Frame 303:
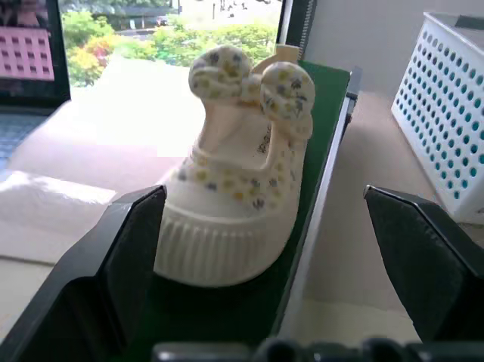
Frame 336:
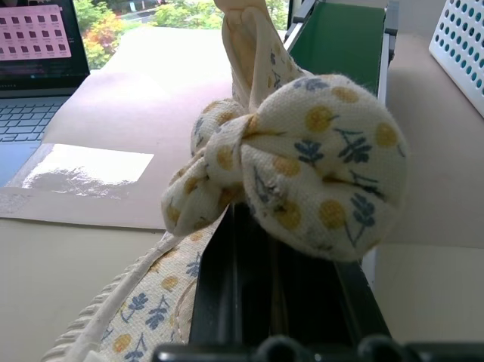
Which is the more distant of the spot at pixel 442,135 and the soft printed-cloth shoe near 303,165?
the spot at pixel 442,135
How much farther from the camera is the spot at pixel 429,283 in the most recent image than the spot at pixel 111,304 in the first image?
12.1 centimeters
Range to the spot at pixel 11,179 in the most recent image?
24.8 centimeters
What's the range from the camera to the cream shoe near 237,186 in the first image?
13.5 centimeters
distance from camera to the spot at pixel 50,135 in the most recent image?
29.1 centimeters
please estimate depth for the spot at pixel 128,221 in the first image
7.2 centimeters
